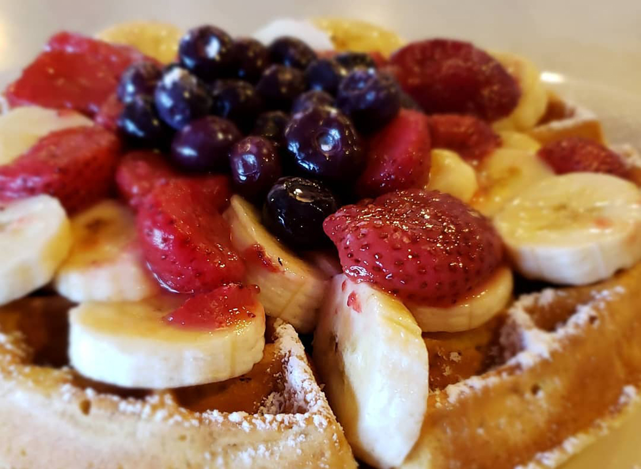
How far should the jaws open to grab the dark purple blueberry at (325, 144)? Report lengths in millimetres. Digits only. 16
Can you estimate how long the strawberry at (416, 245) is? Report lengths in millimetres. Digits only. 31
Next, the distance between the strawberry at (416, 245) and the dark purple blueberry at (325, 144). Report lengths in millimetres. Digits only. 27
